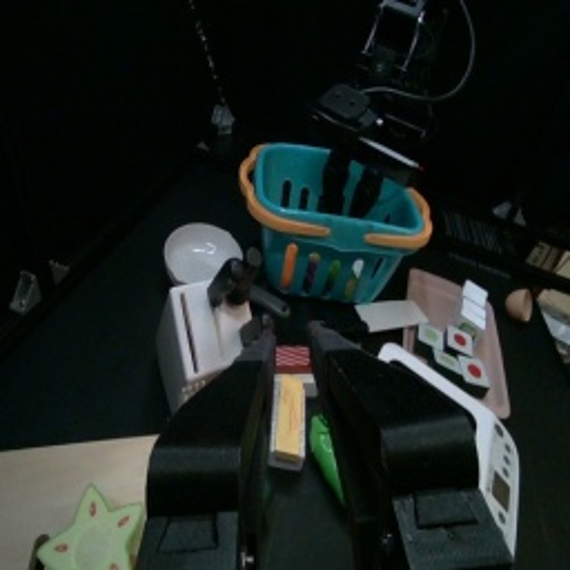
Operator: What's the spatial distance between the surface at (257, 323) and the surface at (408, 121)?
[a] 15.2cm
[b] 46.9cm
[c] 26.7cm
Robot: [c] 26.7cm
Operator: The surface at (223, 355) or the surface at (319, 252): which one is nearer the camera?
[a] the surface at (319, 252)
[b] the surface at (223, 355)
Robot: [b] the surface at (223, 355)
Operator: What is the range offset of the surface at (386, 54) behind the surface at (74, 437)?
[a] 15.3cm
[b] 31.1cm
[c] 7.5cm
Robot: [c] 7.5cm
